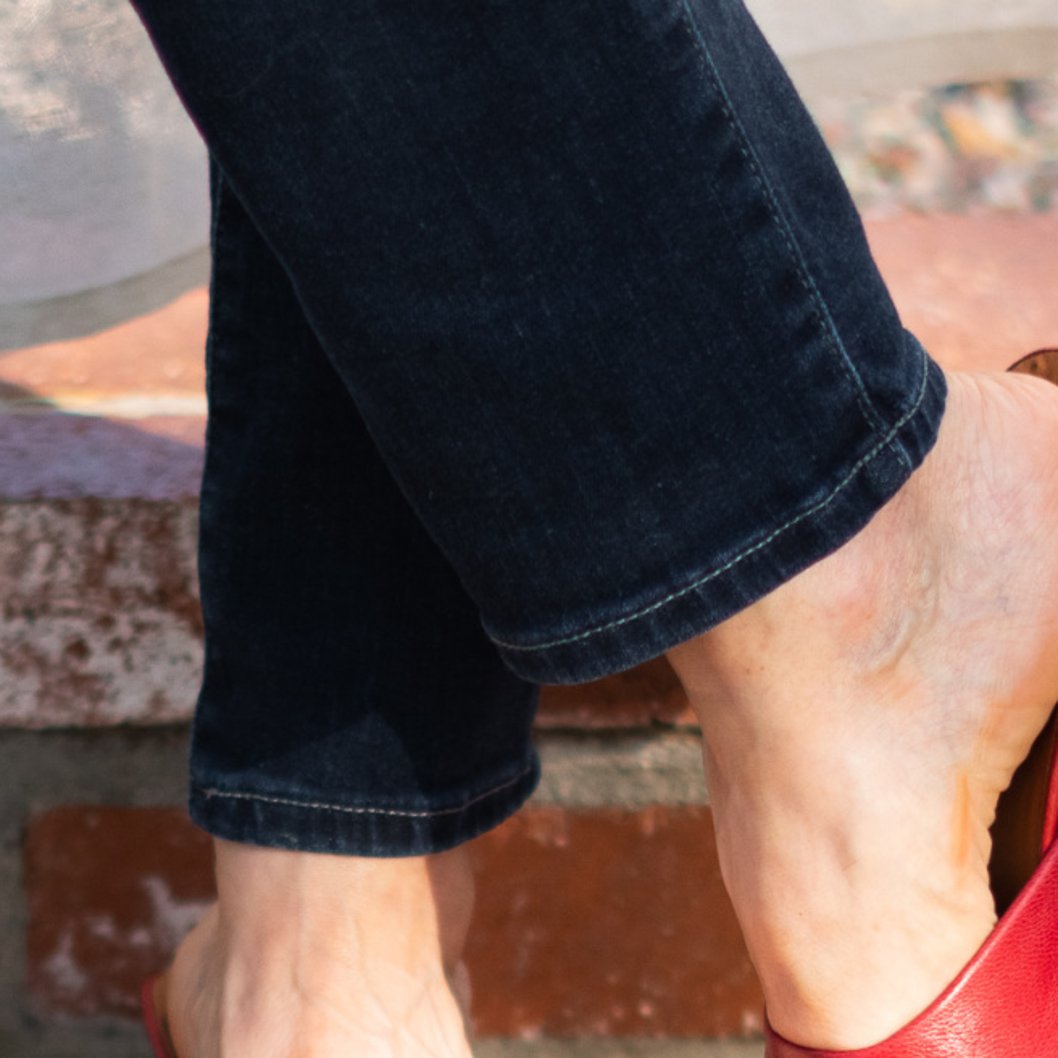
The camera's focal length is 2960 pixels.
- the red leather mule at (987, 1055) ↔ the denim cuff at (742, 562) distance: 13 cm
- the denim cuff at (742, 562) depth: 58 cm
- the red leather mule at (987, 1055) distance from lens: 64 cm
